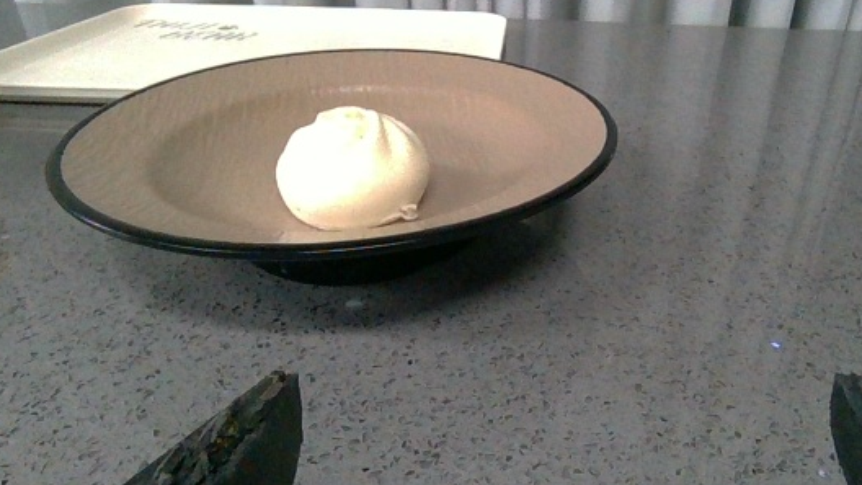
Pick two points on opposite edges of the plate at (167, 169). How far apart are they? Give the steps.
Actual size ≈ 19.6 cm
Edge pixels: (48, 166), (604, 166)
Apparent size = 604 − 48 = 556 px
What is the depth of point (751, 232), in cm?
29.7
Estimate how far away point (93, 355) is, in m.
0.21
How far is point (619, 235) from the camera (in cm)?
29.2
